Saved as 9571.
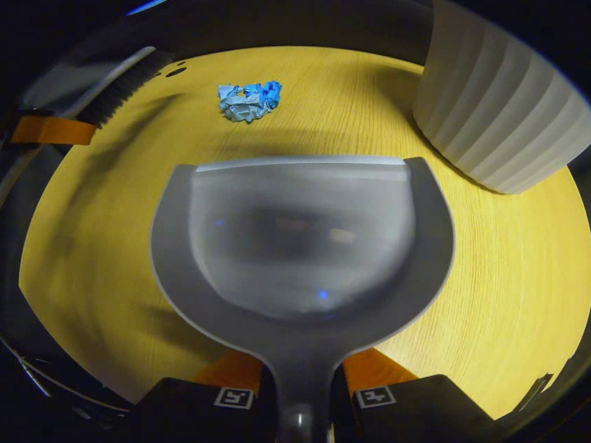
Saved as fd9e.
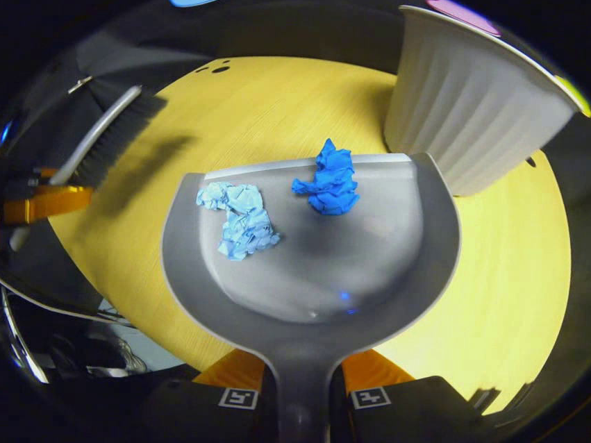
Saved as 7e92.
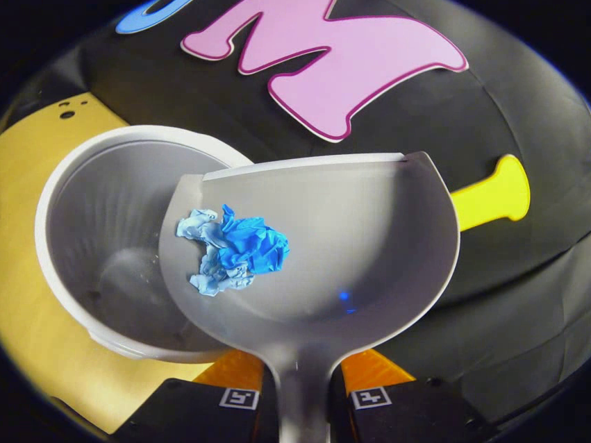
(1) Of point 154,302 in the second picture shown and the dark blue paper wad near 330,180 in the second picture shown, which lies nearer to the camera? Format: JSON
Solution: {"value": "dark blue paper wad near 330,180 in the second picture shown"}
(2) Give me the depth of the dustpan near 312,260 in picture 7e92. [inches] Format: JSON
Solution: {"value_in": 5.7}
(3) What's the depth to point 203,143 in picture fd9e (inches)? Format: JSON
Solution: {"value_in": 10.0}
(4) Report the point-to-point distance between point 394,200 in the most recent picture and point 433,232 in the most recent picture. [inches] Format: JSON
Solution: {"value_in": 1.5}
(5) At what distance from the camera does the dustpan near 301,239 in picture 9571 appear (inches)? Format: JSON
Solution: {"value_in": 5.8}
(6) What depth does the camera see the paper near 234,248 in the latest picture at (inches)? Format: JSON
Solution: {"value_in": 5.8}
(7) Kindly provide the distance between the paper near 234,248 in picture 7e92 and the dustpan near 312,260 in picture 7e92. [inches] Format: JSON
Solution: {"value_in": 2.1}
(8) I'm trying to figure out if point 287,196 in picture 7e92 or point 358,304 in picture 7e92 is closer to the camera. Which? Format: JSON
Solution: {"value": "point 358,304 in picture 7e92"}
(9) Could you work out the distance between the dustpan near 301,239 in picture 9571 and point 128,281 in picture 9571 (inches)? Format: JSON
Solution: {"value_in": 6.4}
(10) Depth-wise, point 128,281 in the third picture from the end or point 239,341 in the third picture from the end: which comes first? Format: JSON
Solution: {"value": "point 239,341 in the third picture from the end"}
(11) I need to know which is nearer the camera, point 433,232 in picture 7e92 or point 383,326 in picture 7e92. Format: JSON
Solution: {"value": "point 383,326 in picture 7e92"}
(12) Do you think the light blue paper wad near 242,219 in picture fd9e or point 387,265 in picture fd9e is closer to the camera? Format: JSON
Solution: {"value": "point 387,265 in picture fd9e"}
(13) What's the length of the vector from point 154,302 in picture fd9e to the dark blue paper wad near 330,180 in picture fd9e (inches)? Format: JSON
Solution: {"value_in": 8.6}
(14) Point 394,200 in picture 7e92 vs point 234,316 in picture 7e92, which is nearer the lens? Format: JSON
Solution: {"value": "point 234,316 in picture 7e92"}
